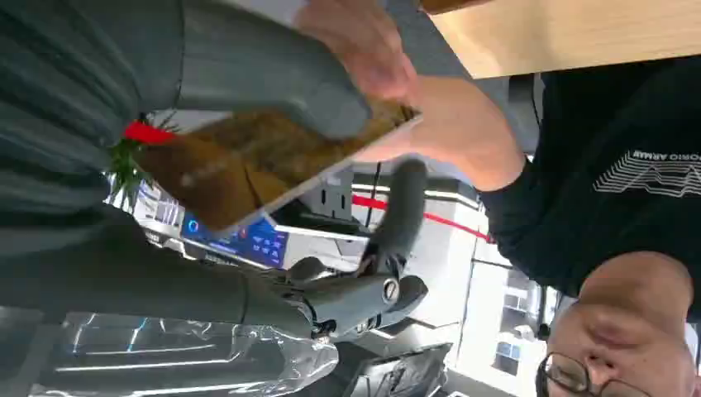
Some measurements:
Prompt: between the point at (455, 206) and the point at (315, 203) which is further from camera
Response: The point at (455, 206).

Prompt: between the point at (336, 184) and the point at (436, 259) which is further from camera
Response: The point at (436, 259).

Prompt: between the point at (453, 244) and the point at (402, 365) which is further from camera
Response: The point at (453, 244).

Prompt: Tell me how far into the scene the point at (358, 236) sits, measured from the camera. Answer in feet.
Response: Approx. 4.2 feet.

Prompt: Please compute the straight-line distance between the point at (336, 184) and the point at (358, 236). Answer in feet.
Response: Approx. 0.7 feet.

